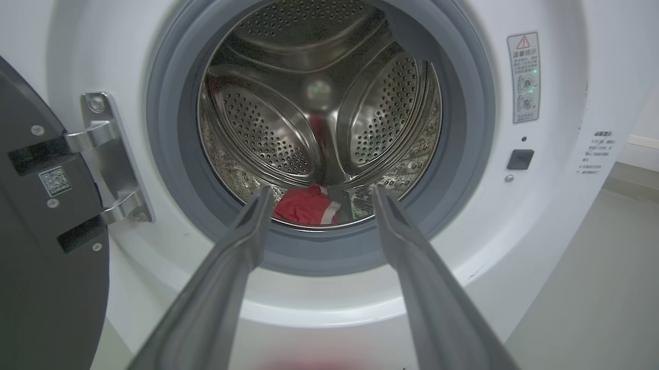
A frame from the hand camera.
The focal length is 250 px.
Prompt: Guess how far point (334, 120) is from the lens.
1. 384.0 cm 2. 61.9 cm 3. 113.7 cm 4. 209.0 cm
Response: 2.

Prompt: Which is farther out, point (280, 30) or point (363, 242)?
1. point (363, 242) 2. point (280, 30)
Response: 2.

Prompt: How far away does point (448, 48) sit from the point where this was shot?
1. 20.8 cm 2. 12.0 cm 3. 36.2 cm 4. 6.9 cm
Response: 1.

